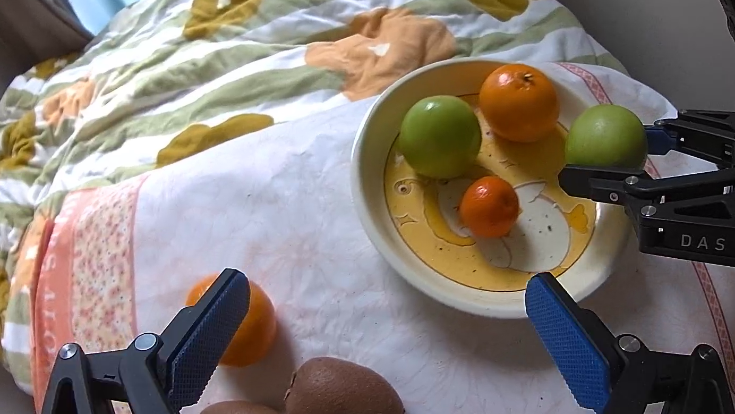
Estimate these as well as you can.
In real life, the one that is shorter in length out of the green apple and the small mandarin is the small mandarin.
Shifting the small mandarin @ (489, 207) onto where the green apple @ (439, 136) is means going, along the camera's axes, 27 millimeters to the left, 41 millimeters up and 12 millimeters forward.
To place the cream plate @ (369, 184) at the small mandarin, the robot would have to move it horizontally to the right in the image.
